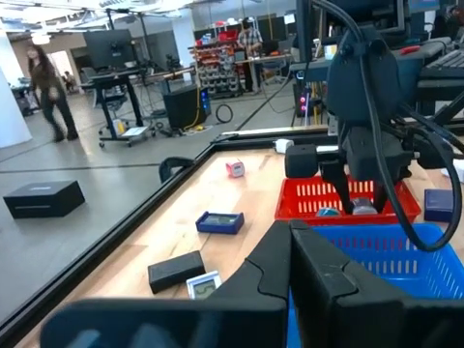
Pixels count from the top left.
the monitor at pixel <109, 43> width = 0.49 m
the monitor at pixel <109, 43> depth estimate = 3.47 m
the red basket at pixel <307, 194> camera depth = 0.44 m
